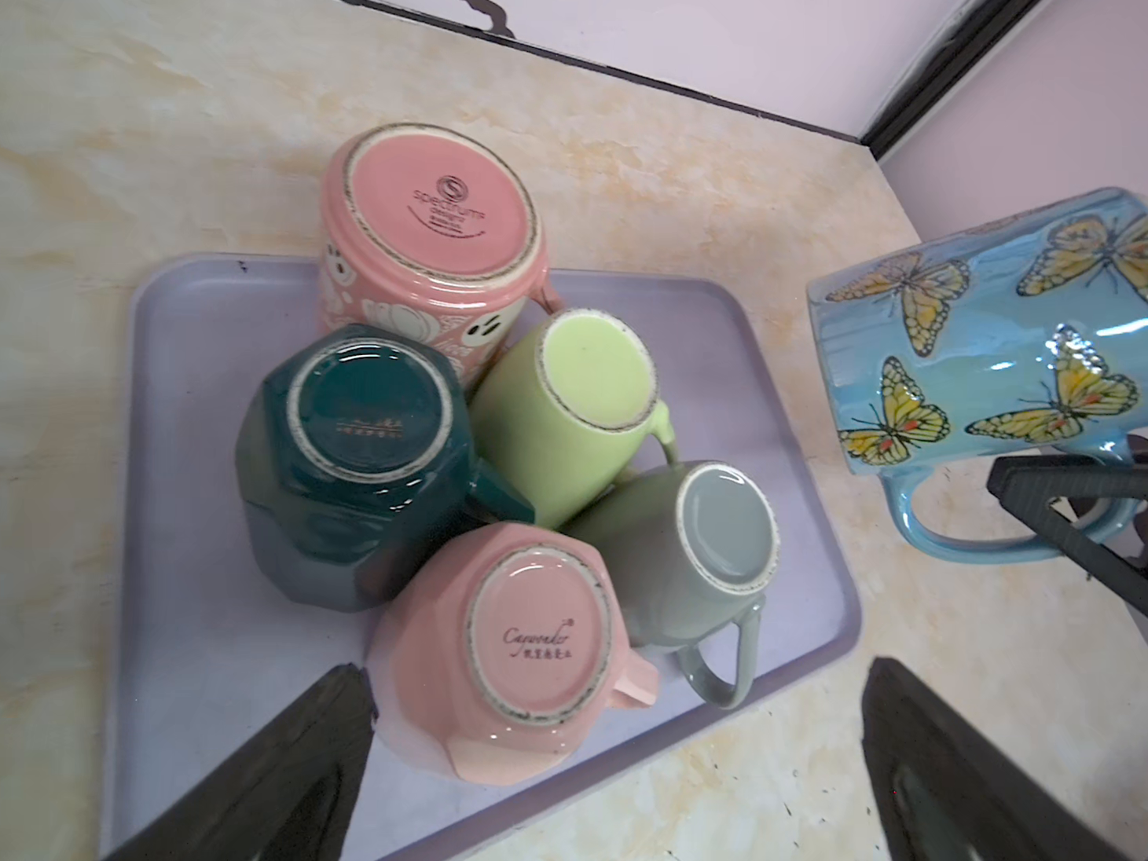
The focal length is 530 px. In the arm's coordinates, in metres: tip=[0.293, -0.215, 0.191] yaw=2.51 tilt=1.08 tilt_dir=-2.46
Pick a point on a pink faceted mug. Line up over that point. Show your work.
Pink faceted mug: at (500, 660)
Spot straight below the gripper: (509, 711)
Gap right in the picture ≈ -0.004 m
Gap up in the picture ≈ 0.012 m
Picture right, in the arm's axes = (cos(yaw), sin(yaw)) = (cos(2.51), sin(2.51)) = (-0.807, 0.590)
Picture up, in the arm's axes = (-sin(yaw), cos(yaw)) = (-0.590, -0.807)
Move = gap right × picture right + gap up × picture up = -0.004 × (-0.807, 0.590) + 0.012 × (-0.590, -0.807) = (-0.004, -0.012) m
Target = tip + move = (0.293, -0.215) + (-0.004, -0.012) = (0.289, -0.227) m
Distance to move = √((-0.004)² + (-0.012)²) = 0.013 m
Lined up to begin with (within 0.02 m)? 0.013 < 0.02, so yes
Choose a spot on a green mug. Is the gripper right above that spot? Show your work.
Green mug: at (568, 404)
Spot straight below the gripper: (509, 711)
Gap right in the picture ≈ 0.015 m
Gap up in the picture ≈ 0.099 m
Picture right, in the arm's axes = (cos(yaw), sin(yaw)) = (cos(2.51), sin(2.51)) = (-0.807, 0.590)
Picture up, in the arm's axes = (-sin(yaw), cos(yaw)) = (-0.590, -0.807)
Move = gap right × picture right + gap up × picture up = 0.015 × (-0.807, 0.590) + 0.099 × (-0.590, -0.807) = (-0.071, -0.071) m
Target = tip + move = (0.293, -0.215) + (-0.071, -0.071) = (0.222, -0.286) m
Distance to move = √((-0.071)² + (-0.071)²) = 0.100 m
Lined up (within 0.02 m)? 0.100 ≥ 0.02, so no
